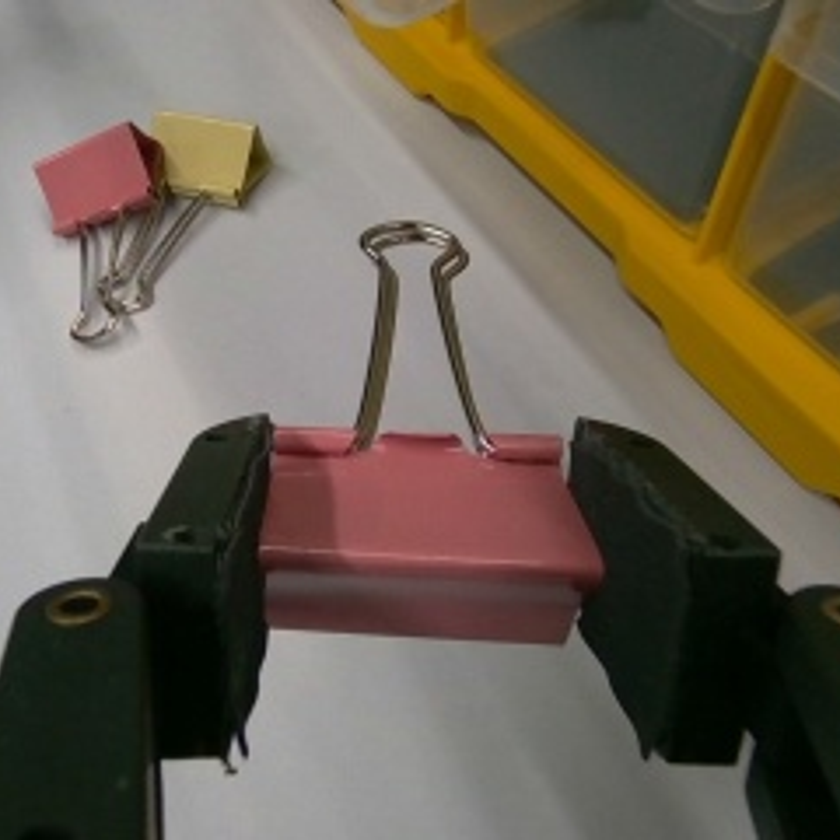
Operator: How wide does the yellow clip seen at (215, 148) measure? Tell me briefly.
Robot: Roughly 1.0 inches.
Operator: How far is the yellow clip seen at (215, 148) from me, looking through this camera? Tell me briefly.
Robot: 10.3 inches, roughly.
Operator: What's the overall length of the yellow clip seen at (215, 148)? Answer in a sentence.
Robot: It's about 1.4 inches long.
